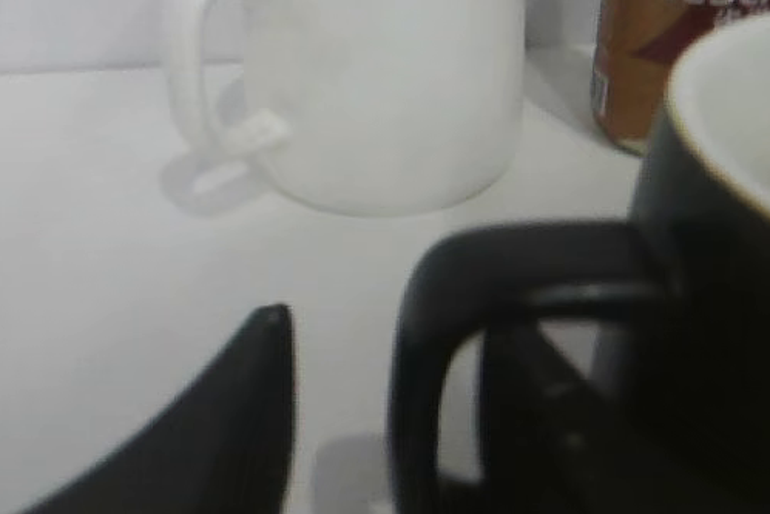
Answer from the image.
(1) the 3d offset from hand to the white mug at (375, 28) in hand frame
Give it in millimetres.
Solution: You'd move 1 mm left, 32 mm up and 98 mm forward.
